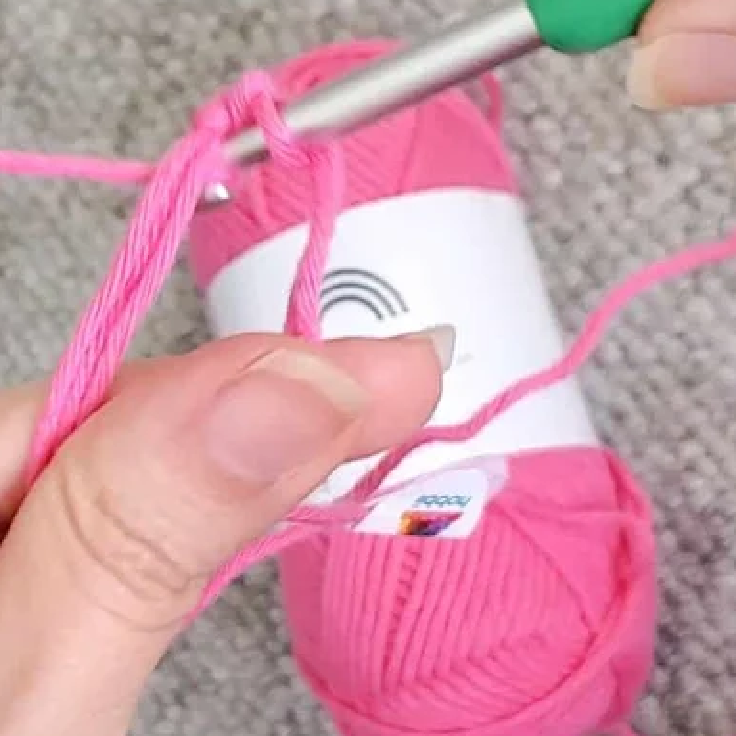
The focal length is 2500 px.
**Question:** How far is the skein of yarn at pixel column 483, row 514 from me, looking through this camera?
**Answer:** Around 35.8 cm

**Question:** Between the yarn label at pixel column 413, row 296 and the skein of yarn at pixel column 483, row 514, how far is it?
**Answer:** Around 3.4 cm

**Question:** Find the depth of the yarn label at pixel column 413, row 296.
**Answer:** Around 36.6 cm

**Question:** The surface at column 643, row 347 — depth?
**Answer:** Around 40.0 cm

